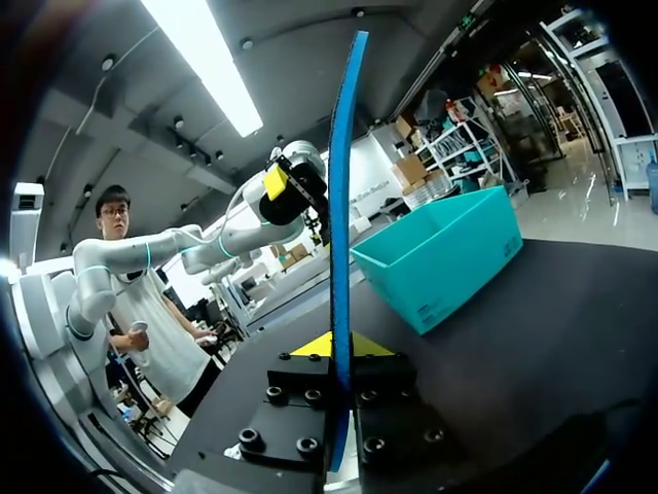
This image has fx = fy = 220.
The camera is separated from the surface at (245, 278) by 4.58 metres.
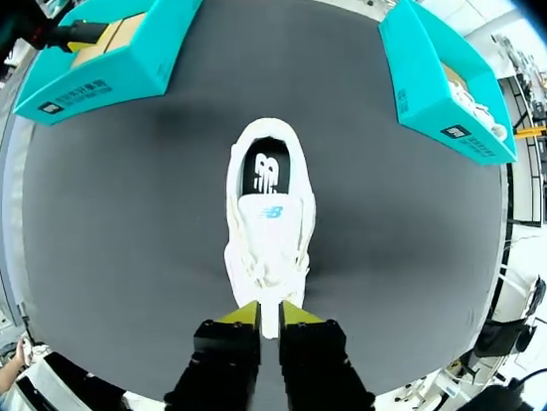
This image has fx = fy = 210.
The camera is separated from the surface at (96, 254) by 0.27 metres.
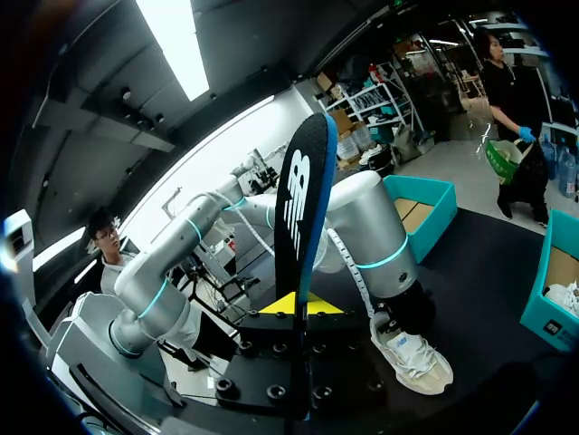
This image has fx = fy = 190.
The camera is separated from the surface at (230, 301) by 1.83 metres.
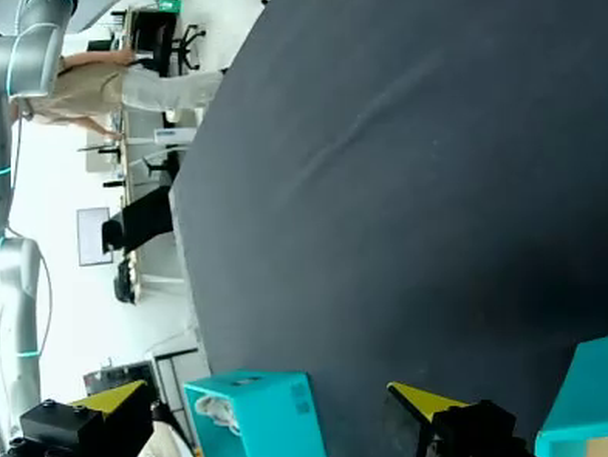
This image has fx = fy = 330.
The camera is separated from the surface at (269, 338) by 0.61 metres.
